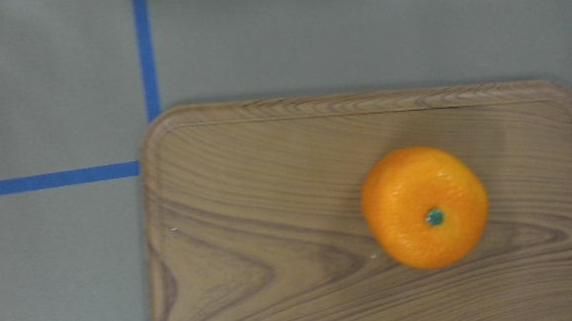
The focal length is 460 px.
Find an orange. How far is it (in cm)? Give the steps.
Pixel: (424, 200)
Opposite edges: (379, 161), (469, 251)
Span in the image = sqrt((469 - 379)^2 + (251 - 161)^2) = 127 px
Real span: about 7.3 cm
Distance from the camera = focal length * real span / span in the image = 460 * 7.3 / 127 = 26.4 cm
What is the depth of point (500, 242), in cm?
31.3
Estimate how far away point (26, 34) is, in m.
0.325
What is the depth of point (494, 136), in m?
0.314
